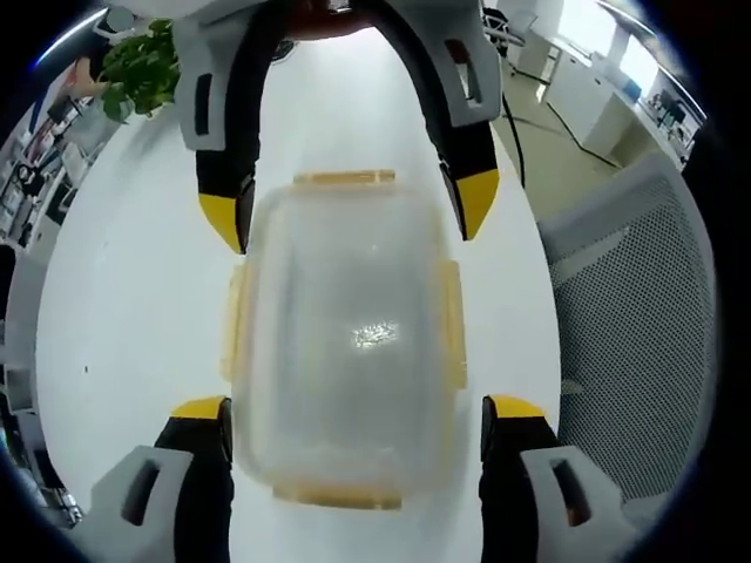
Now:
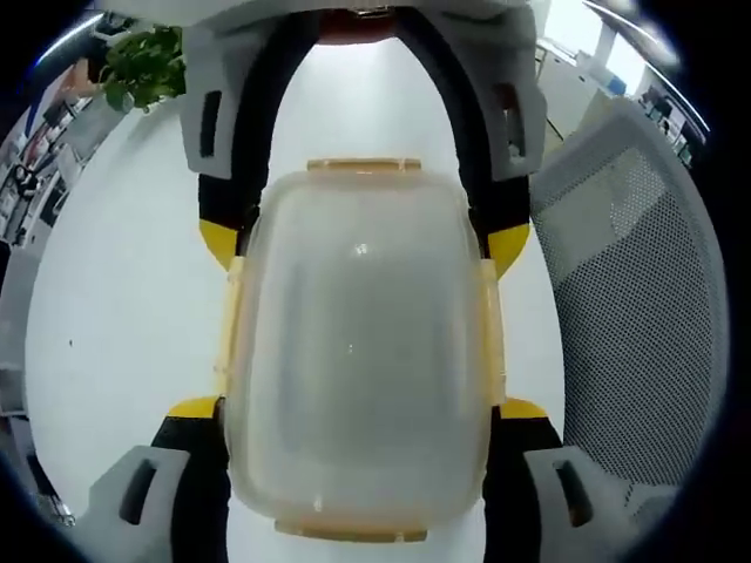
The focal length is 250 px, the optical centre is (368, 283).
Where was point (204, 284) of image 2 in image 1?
[223, 344]
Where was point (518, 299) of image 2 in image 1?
[526, 367]
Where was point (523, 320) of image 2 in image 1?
[528, 387]
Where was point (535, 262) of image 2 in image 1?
[548, 326]
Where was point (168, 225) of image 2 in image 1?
[177, 269]
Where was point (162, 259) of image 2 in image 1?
[175, 308]
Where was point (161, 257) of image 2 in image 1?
[173, 305]
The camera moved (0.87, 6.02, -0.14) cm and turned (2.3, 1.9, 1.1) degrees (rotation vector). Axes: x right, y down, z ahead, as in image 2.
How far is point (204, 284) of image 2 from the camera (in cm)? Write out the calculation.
Match in image 1: (223, 344)
Lens distortion: too large to triangulate
Depth: about 17.5 cm
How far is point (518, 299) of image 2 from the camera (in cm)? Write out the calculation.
Match in image 1: (526, 367)
Lens distortion: too large to triangulate
Depth: about 16.7 cm
